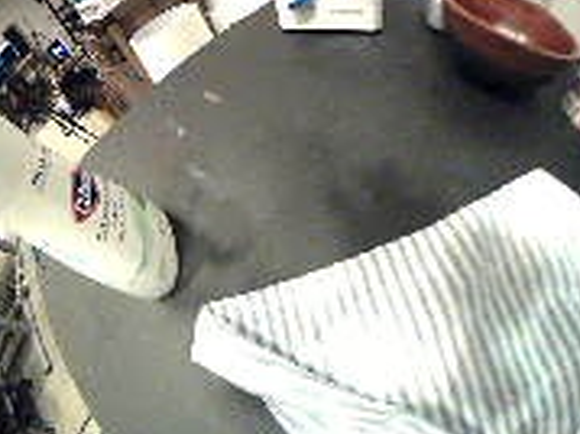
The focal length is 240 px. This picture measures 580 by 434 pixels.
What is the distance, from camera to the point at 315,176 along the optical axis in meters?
0.23

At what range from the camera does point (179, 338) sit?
0.650ft

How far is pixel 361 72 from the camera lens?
0.879 feet

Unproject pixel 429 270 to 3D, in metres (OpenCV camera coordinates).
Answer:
(0.104, 0.043, 0.169)

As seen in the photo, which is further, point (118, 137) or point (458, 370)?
point (118, 137)

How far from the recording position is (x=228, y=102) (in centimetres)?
29.3

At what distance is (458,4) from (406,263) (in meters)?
0.34

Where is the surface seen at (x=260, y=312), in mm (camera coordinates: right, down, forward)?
(-22, 75, 187)

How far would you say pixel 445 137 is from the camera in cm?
21.5

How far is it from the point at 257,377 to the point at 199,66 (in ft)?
1.41

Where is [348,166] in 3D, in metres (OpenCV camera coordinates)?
(0.056, -0.047, 0.226)

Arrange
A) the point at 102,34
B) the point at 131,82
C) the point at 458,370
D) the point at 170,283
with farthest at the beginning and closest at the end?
the point at 131,82, the point at 102,34, the point at 170,283, the point at 458,370

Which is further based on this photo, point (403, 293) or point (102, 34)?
point (102, 34)

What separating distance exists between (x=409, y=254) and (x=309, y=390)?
0.12 m

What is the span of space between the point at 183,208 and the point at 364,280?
189 millimetres

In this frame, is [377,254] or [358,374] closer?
[358,374]

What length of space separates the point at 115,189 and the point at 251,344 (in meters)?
0.15

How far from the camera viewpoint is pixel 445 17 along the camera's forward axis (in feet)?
0.62

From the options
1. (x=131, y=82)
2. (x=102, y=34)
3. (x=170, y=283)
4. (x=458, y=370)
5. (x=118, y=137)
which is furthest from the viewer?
(x=131, y=82)

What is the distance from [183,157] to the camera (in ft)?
0.90

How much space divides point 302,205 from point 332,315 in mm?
97

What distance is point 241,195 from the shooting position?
0.24 m

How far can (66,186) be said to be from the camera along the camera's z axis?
114 millimetres
